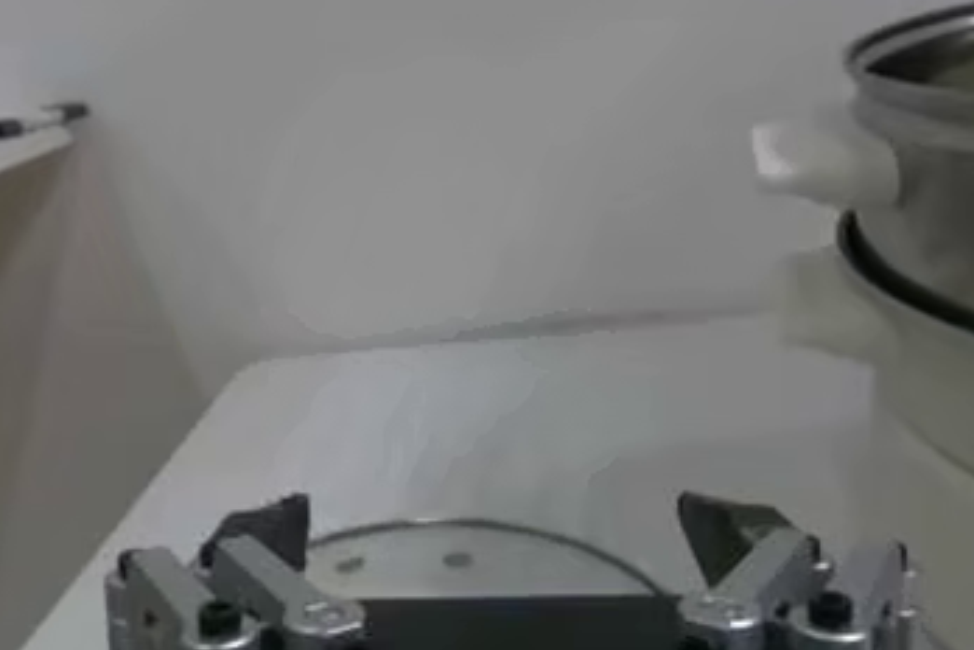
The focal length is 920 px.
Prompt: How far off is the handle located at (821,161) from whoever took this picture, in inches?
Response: 12.5 inches

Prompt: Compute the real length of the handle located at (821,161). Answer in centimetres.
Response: 5.0 centimetres

